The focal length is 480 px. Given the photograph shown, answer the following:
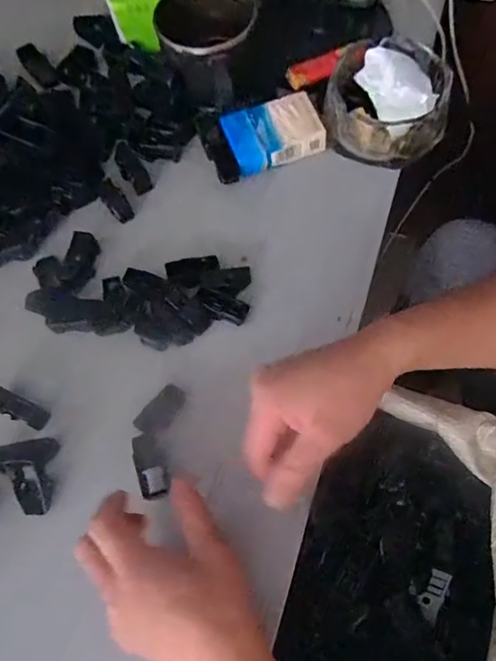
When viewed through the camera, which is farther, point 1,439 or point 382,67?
point 382,67

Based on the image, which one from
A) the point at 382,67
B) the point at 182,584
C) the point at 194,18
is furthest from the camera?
the point at 194,18

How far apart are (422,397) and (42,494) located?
324 mm

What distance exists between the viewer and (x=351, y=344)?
0.345 m

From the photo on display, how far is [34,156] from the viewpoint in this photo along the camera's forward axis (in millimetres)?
525

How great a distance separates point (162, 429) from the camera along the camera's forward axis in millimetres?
385

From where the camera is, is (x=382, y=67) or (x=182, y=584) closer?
(x=182, y=584)

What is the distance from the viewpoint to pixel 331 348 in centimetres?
34.6

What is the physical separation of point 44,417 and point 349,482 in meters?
0.265

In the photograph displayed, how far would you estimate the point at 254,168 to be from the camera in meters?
0.511

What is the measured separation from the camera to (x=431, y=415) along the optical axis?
1.289 feet

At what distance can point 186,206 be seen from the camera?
0.510m

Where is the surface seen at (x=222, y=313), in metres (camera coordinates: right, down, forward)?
(-0.021, -0.007, 0.437)

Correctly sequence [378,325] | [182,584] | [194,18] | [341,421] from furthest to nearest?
[194,18], [378,325], [341,421], [182,584]

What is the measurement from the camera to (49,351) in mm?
432

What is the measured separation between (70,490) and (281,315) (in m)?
0.233

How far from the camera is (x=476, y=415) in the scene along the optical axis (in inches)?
15.62

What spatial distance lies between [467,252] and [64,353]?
37.0cm

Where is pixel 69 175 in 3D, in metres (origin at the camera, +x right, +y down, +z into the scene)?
(-0.169, -0.137, 0.527)

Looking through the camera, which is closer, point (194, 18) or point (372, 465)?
point (372, 465)

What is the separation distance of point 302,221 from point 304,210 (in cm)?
1.2

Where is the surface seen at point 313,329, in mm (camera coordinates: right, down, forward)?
(59, 6, 430)

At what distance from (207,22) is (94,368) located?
1.193ft
